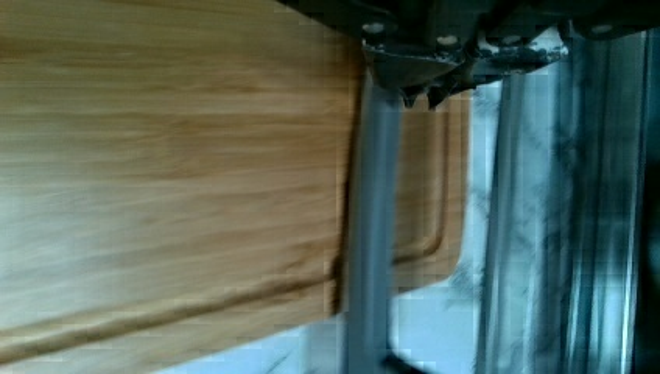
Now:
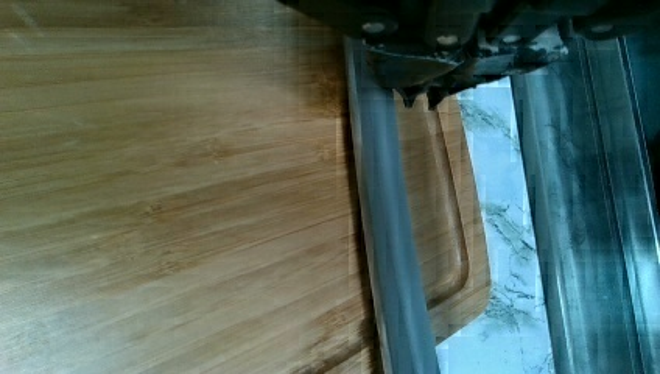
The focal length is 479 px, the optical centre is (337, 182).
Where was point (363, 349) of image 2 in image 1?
[330, 280]
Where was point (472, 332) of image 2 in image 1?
[435, 297]
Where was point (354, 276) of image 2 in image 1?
[336, 219]
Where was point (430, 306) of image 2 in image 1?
[398, 262]
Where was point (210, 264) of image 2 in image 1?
[218, 178]
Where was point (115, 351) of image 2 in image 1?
[130, 226]
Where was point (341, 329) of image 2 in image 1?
[316, 259]
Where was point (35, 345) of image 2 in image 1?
[70, 205]
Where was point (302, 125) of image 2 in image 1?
[321, 80]
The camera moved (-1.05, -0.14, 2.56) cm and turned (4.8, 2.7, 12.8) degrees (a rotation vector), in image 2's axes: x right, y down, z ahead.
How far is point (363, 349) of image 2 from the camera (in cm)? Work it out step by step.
In image 1: (330, 280)
Lens distortion: small
Without the rotation = (330, 280) rotated by (-4.8, -2.7, -12.8) degrees = (334, 324)
Parallax in x = 334 - 363 = -29 px
Pixels from centre = 334 - 337 = -3 px
Depth = (focal length * move right - pixels from centre * move ahead) / parallax = (479 * (-1.05) - (-3) * 2.56) / (-29) = (-502.95 - (-7.68)) / (-29) = -495.27 / (-29) = 17.1 cm
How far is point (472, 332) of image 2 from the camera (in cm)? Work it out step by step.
In image 1: (435, 297)
Lens distortion: small
Without the rotation = (435, 297) rotated by (-4.8, -2.7, -12.8) degrees = (441, 316)
Parallax in x = 441 - 472 = -31 px
Pixels from centre = 441 - 337 = 104 px
Depth = (focal length * move right - pixels from centre * move ahead) / parallax = (479 * (-1.05) - 104 * 2.56) / (-31) = (-502.95 - 266.24) / (-31) = -769.19 / (-31) = 24.8 cm
